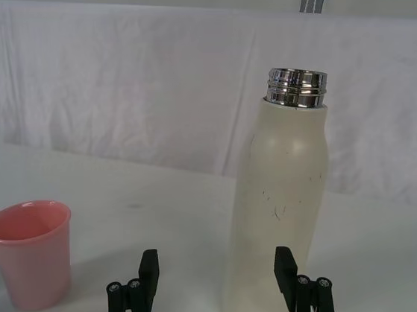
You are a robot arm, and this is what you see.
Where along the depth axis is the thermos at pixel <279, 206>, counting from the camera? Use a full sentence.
The estimated depth of the thermos at pixel <279, 206> from the camera is 205 millimeters.
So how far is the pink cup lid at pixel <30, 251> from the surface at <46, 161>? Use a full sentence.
The distance from the pink cup lid at pixel <30, 251> to the surface at <46, 161> is 401 millimeters.
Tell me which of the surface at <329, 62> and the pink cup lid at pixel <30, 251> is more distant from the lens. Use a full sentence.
Of the surface at <329, 62> and the pink cup lid at pixel <30, 251>, the one farther from the camera is the surface at <329, 62>.
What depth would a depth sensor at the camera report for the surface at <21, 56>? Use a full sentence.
The range from the camera to the surface at <21, 56> is 659 millimeters.
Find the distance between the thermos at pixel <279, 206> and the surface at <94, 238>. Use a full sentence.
The 3D distance between the thermos at pixel <279, 206> and the surface at <94, 238> comes to 266 millimeters.
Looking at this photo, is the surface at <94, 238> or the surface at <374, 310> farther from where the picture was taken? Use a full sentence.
In terms of distance to the camera, between the surface at <94, 238> and the surface at <374, 310> the larger belongs to the surface at <94, 238>.
